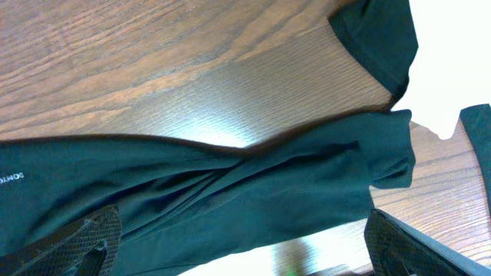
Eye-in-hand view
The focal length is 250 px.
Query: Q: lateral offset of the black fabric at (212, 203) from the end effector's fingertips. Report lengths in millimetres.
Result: left: 42
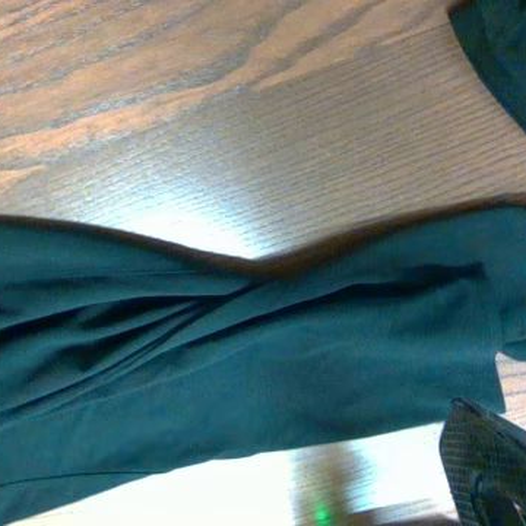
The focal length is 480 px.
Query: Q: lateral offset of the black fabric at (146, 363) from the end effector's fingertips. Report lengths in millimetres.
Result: left: 45
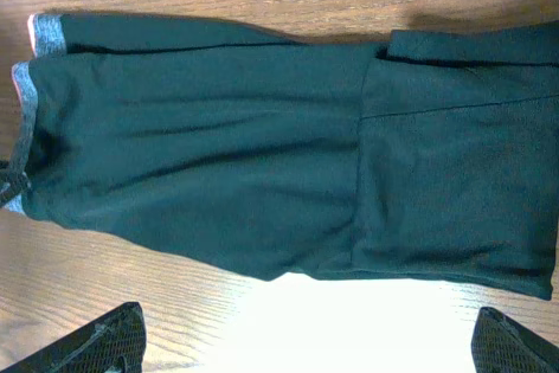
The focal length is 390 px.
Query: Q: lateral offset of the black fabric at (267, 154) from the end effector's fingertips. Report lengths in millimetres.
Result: left: 35
